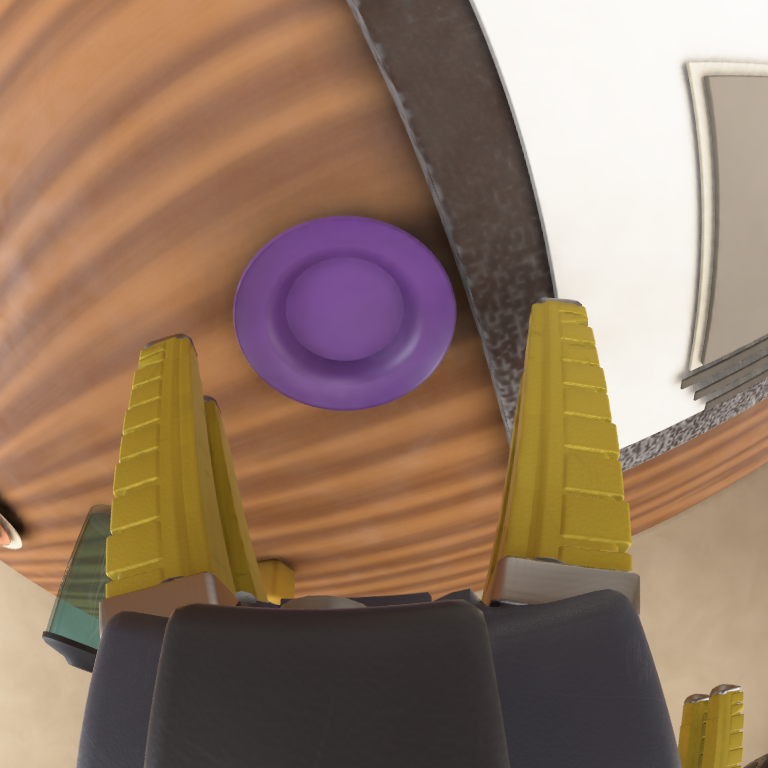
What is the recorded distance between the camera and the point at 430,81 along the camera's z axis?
106mm

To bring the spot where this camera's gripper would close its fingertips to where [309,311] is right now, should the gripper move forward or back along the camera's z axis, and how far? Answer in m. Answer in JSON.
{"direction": "forward", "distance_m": 0.033}

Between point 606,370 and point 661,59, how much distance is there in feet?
0.51

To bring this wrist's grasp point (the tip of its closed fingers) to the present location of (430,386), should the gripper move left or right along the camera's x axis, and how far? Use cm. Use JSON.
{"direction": "right", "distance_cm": 3.4}

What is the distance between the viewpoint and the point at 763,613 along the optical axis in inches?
51.61

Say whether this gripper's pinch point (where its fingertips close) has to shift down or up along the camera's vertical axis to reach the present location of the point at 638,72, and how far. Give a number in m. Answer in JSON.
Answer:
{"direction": "up", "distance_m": 0.111}

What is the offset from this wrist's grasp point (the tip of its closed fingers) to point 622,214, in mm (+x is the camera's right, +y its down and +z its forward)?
(108, -63, -12)

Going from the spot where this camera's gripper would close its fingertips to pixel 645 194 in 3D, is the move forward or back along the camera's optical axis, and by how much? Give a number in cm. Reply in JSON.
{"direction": "back", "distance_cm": 1.9}

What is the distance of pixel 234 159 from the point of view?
0.14 m

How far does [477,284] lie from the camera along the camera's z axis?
15.9 centimetres

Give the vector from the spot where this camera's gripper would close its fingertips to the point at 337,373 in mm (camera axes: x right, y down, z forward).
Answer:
(-15, 3, 50)

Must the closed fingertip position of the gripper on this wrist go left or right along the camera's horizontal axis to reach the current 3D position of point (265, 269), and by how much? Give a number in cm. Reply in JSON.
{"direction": "left", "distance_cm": 4.1}

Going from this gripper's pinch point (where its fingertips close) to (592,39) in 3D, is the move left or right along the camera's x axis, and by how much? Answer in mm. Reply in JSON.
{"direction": "right", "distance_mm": 83}

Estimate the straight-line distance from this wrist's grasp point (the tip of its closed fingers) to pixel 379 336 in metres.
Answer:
0.05

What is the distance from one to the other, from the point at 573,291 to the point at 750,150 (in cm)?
12.0

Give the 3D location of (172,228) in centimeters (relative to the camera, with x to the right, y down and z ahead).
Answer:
(-9.5, -7.0, 15.1)

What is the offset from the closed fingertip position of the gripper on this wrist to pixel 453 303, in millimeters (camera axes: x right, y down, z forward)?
(38, -26, 21)

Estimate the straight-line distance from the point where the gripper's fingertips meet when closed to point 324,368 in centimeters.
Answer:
5.3

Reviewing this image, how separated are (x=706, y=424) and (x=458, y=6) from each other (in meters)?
0.32

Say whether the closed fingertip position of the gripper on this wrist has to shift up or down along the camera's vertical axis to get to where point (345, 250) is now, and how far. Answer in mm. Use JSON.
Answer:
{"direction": "up", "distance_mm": 46}
